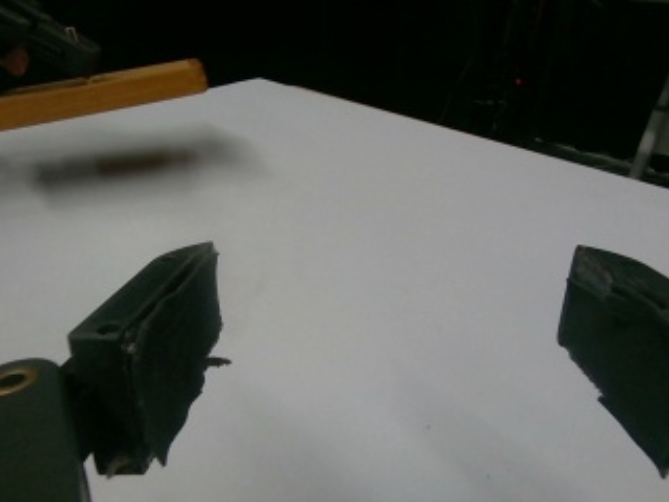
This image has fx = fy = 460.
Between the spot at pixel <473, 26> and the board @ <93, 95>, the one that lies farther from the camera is the spot at pixel <473, 26>.
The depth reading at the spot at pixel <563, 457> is 18.9 cm.
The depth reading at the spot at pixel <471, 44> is 166.0 cm.
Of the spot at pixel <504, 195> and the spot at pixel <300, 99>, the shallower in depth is the spot at pixel <504, 195>.
